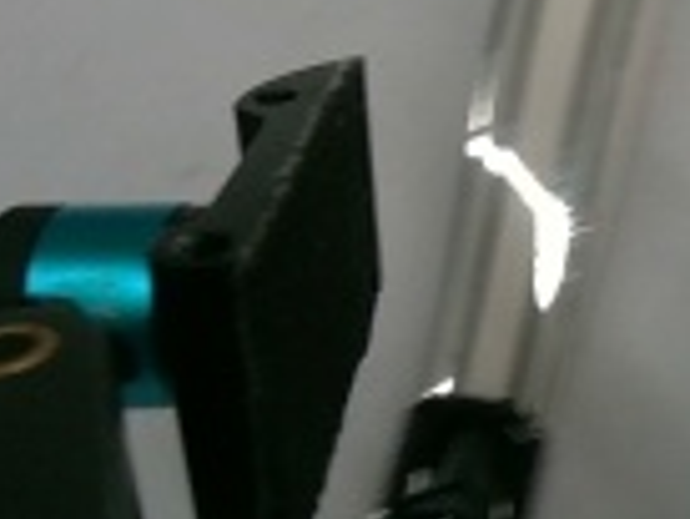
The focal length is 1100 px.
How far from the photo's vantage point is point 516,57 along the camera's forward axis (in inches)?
5.79

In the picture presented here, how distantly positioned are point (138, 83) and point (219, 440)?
9.6 centimetres

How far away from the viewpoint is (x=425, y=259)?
0.463ft

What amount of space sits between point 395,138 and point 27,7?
6.5cm

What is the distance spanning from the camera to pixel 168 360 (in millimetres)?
80

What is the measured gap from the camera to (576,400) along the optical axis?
12.7 centimetres

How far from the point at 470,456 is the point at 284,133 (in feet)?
0.146

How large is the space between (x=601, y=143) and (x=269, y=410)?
0.073 m

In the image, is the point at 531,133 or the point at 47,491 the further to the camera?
the point at 531,133

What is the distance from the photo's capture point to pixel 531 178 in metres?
0.137

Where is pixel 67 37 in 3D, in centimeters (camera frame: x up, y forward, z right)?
(3.3, 17.4, -4.0)

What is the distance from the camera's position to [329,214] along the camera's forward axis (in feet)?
0.318

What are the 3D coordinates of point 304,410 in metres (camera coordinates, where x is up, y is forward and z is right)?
(-0.012, 0.089, -0.003)

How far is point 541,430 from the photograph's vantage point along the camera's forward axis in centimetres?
12.4

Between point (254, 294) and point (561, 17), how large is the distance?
0.085 meters

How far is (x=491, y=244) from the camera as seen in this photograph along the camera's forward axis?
13.4 centimetres

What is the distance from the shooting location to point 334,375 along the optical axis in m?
0.096

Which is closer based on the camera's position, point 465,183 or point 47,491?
point 47,491

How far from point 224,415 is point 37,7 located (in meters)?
0.116

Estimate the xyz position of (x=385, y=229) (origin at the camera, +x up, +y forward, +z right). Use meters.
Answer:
(0.004, 0.145, 0.006)
